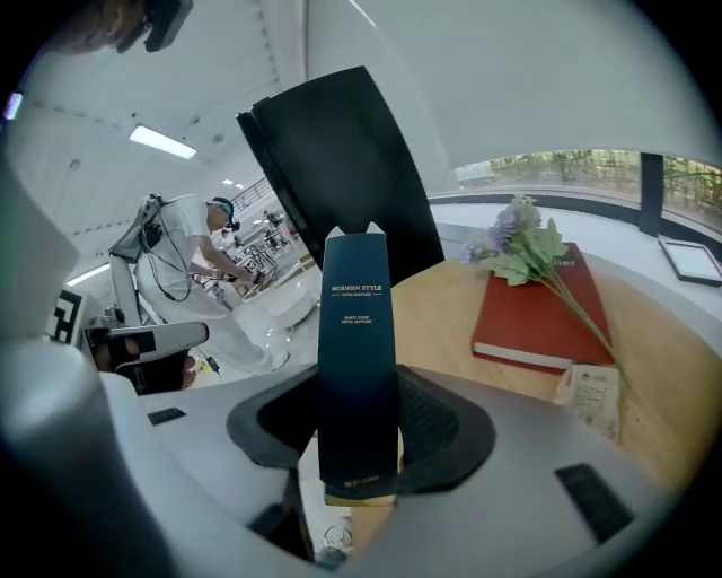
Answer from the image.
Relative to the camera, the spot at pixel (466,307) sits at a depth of 263 mm.
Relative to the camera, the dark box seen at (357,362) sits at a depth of 95 mm.
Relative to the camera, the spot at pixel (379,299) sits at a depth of 103 mm.
